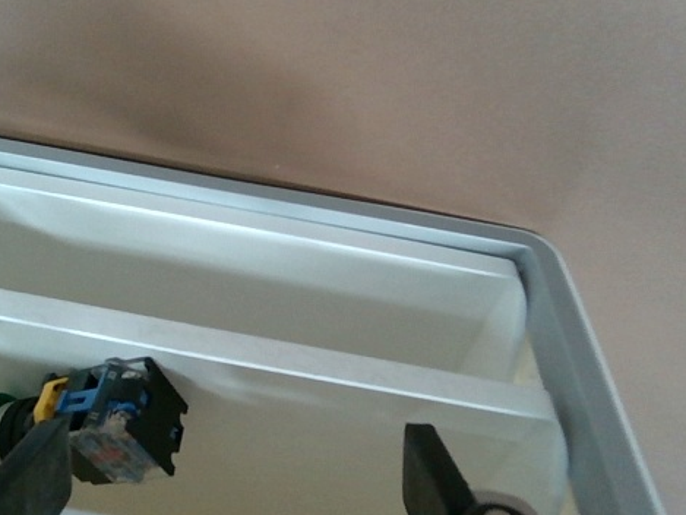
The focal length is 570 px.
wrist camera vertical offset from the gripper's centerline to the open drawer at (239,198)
73 millimeters up
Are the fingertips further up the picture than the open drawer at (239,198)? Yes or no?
no
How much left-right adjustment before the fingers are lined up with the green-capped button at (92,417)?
50 millimeters left
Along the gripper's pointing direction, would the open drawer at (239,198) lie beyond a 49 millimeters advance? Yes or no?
yes
